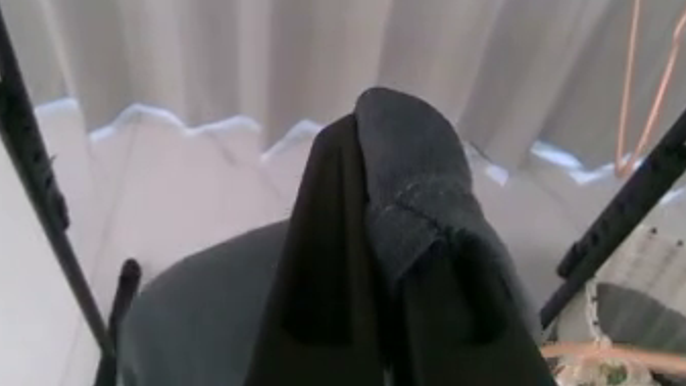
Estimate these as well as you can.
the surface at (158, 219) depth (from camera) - 1.43 metres.
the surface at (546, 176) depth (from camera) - 1.65 metres.
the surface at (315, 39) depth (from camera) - 1.39 metres.
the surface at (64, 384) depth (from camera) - 1.21 metres.
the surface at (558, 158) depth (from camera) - 1.66 metres.
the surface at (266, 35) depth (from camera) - 1.33 metres.
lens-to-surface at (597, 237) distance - 0.87 metres.
